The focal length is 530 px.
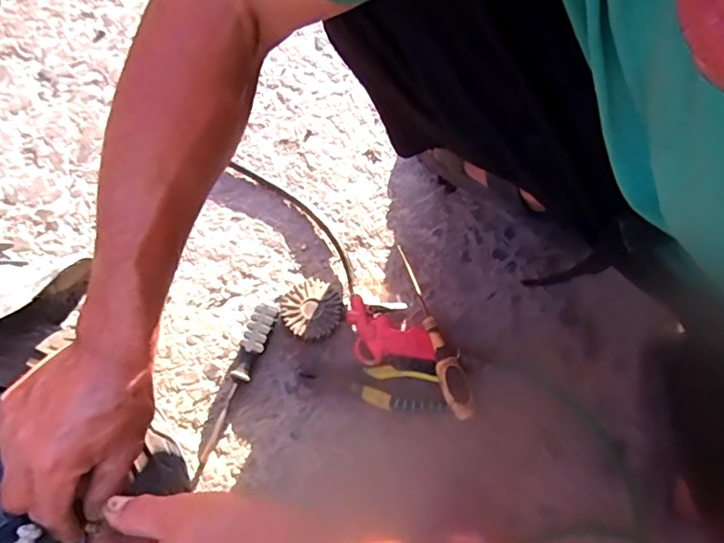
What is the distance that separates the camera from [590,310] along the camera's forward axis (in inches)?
25.37

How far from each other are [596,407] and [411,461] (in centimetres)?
23.3

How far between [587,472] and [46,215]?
72.3cm

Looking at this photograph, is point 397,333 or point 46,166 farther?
point 46,166

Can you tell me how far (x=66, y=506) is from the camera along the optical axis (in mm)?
354

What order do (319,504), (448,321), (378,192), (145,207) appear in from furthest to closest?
1. (378,192)
2. (448,321)
3. (319,504)
4. (145,207)

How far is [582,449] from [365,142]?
468 millimetres

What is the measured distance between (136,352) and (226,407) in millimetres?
244

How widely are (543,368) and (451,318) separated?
0.125m

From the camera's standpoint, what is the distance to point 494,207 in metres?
0.701

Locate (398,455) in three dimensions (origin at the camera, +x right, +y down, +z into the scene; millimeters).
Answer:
(40, 206, 594)

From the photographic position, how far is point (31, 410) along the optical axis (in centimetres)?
35.2

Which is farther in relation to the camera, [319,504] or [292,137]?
[292,137]

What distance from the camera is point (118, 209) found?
340 millimetres

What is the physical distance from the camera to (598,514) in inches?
23.29

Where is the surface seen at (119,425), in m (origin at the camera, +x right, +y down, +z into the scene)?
(-0.166, 0.106, 0.364)

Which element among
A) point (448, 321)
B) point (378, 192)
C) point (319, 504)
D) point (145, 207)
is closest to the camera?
point (145, 207)

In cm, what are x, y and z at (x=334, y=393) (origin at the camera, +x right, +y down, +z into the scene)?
(-3.2, 14.0, 61.1)

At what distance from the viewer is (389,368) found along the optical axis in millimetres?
601

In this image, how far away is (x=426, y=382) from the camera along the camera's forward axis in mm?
596

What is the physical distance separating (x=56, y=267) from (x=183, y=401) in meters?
0.250

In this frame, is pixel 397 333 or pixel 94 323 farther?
pixel 397 333

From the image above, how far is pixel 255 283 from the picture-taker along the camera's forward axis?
0.649m
